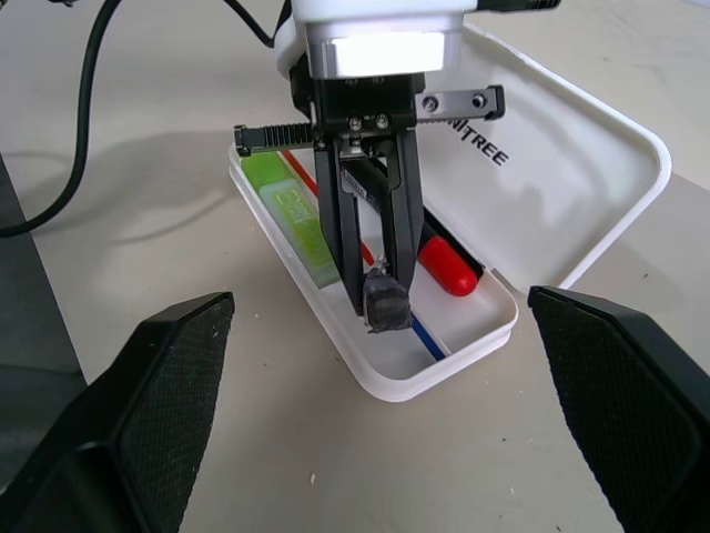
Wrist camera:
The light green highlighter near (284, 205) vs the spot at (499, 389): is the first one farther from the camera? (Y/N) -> Y
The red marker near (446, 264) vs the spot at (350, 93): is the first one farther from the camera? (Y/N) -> Y
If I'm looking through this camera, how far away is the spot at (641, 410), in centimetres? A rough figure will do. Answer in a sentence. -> Looking through the camera, the spot at (641, 410) is about 6 cm away.
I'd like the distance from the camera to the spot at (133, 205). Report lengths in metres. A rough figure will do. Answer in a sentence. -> From where the picture was taken, the spot at (133, 205) is about 0.28 m away.
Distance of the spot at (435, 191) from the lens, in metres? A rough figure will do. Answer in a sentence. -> Measured from the camera, the spot at (435, 191) is 0.27 m away.
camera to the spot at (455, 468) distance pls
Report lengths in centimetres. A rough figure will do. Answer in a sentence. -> Looking through the camera, the spot at (455, 468) is about 18 cm away.
